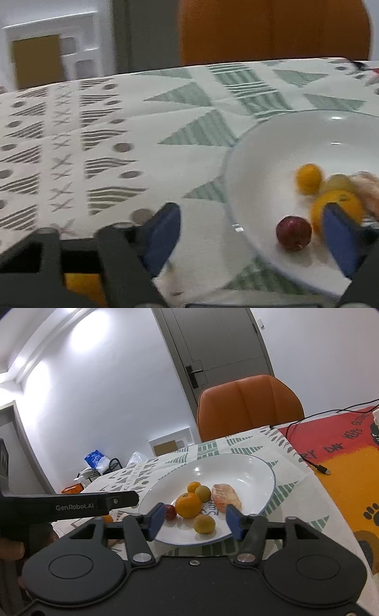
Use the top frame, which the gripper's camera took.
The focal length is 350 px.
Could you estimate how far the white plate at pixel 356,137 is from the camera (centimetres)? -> I'd estimate 29.7 centimetres.
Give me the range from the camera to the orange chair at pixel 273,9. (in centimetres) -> Approximately 72.7 centimetres.
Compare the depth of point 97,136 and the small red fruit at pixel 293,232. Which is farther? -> Point 97,136 is the more distant one.
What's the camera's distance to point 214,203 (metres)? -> Roughly 0.270 metres from the viewpoint.
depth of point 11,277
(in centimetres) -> Roughly 7.2 centimetres from the viewpoint.
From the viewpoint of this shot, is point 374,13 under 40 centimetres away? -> No
